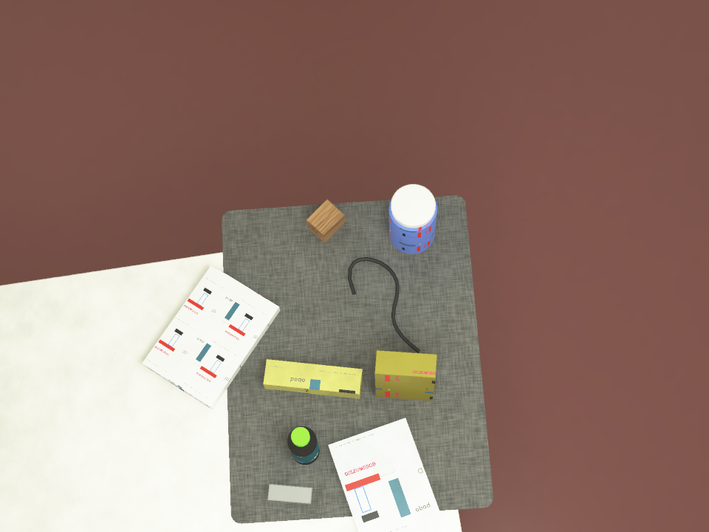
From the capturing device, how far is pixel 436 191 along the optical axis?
129.55 inches

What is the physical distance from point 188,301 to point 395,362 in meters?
0.42

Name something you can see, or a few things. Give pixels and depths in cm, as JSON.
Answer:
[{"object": "box", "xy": [313, 378], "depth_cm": 221.1}, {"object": "block", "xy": [326, 221], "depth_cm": 229.4}]

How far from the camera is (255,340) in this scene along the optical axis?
225.2cm

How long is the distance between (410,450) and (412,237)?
36.5 centimetres

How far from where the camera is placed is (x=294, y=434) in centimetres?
208.6

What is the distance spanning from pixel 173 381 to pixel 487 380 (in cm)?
110.6

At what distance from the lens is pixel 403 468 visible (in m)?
2.18

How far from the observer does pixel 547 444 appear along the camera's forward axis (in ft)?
10.11

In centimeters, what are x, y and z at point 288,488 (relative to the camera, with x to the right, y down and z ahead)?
(-11.2, 37.7, 217.6)

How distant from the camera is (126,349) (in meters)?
2.28

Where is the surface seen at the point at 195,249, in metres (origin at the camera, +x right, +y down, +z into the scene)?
(-0.403, -0.042, 3.258)

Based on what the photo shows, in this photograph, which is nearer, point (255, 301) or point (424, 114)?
point (255, 301)

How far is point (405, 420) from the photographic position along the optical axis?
7.249 ft

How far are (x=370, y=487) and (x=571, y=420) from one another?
1.05 meters

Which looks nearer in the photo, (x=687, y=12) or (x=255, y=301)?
(x=255, y=301)

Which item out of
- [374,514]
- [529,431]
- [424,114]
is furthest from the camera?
[424,114]

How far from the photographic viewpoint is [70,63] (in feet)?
11.26
